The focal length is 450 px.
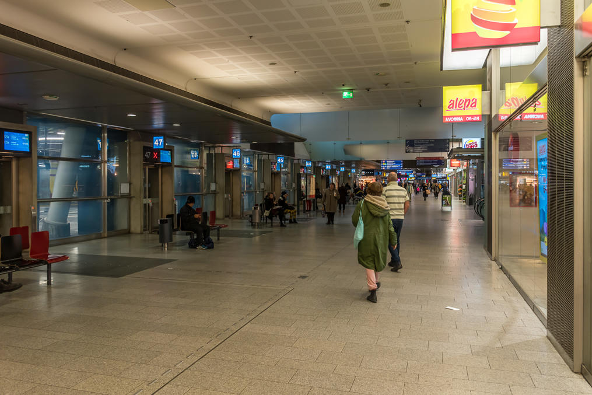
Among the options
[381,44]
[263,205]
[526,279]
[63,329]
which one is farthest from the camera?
[263,205]

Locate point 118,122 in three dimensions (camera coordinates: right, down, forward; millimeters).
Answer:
(-4973, -2087, 12719)

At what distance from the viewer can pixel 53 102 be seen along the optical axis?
961 cm

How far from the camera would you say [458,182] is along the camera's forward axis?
171ft

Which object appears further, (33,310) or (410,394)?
(33,310)

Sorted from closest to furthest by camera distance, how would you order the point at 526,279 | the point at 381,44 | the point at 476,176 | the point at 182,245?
the point at 526,279 < the point at 381,44 < the point at 182,245 < the point at 476,176

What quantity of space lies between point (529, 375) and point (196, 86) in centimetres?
1097

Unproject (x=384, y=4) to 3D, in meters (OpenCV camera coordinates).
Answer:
(1.42, -3.11, 7.33)

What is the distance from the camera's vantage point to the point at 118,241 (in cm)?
1273

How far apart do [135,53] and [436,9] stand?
6241 millimetres

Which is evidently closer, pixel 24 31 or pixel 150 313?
pixel 150 313

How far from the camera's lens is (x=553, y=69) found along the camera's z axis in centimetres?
443

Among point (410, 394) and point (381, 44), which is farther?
point (381, 44)

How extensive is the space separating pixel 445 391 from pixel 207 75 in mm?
10127

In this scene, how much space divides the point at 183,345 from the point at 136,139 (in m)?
11.4

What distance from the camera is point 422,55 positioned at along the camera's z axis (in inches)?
397

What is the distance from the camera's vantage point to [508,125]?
7812 millimetres

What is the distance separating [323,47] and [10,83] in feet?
19.3

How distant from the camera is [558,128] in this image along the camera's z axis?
4246 millimetres

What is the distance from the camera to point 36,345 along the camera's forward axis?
14.8 feet

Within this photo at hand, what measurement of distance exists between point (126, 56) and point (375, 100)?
8.29 m

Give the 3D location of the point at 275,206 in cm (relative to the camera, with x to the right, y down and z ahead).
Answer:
(-83, 36, 1850)

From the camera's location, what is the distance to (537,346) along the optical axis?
4.48 m
